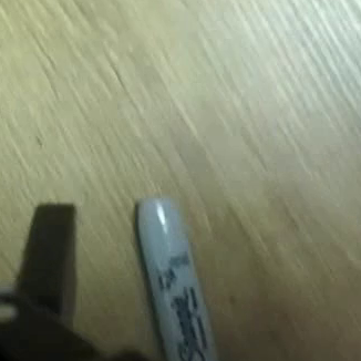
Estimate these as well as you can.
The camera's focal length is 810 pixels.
Prompt: What distance is point column 5, row 351 from the camera at?
A) 22 centimeters
B) 11 centimeters
C) 47 centimeters
Response: B)

Prompt: What distance is point column 283, row 4 from the camera at?
A) 23 centimeters
B) 34 centimeters
Response: B)

Prompt: What distance is point column 128, row 319 from the camera at?
A) 23 centimeters
B) 35 centimeters
C) 15 centimeters
Response: B)

Prompt: What distance is point column 81, row 353 from the camera at?
A) 21 centimeters
B) 10 centimeters
Response: B)

Prompt: What distance is point column 304, row 115 from the camera at?
A) 10 centimeters
B) 18 centimeters
C) 34 centimeters
D) 5 centimeters
Response: C)

Prompt: What distance is point column 323, row 310 from the camera at?
A) 34 centimeters
B) 104 centimeters
C) 60 centimeters
Response: A)

Prompt: Checking: how far is point column 283, row 4 from point column 304, row 115?
A) 5 centimeters
B) 9 centimeters
Response: A)

